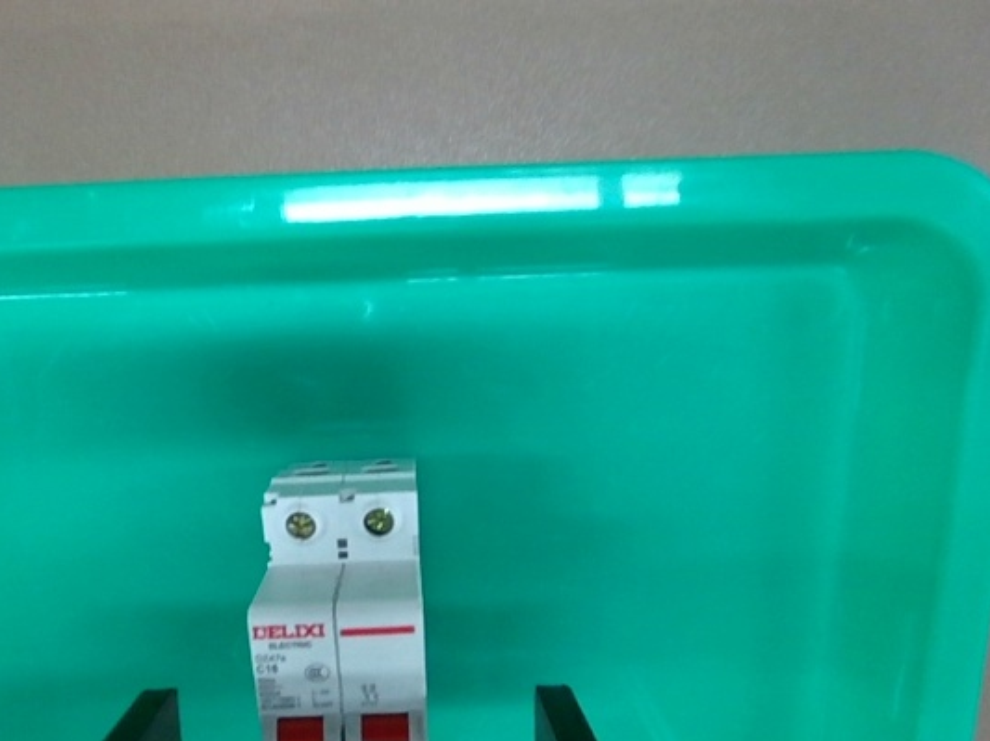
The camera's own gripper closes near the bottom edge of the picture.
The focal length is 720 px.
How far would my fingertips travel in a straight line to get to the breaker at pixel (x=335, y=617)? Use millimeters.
Roughly 33 mm.
